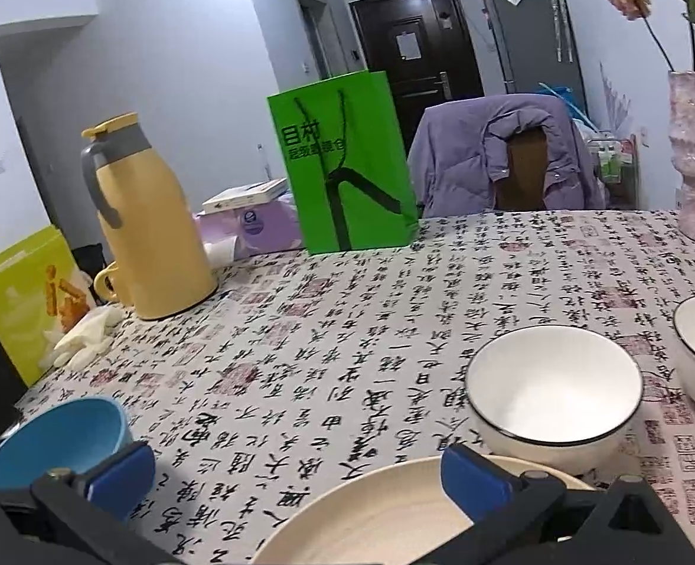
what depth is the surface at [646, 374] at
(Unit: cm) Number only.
30.4

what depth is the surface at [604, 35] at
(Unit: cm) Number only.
177.0

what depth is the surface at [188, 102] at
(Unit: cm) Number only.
297.8

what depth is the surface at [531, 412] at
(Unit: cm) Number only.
28.5

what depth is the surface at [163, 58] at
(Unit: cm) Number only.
285.8

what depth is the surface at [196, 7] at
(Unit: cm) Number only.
261.8

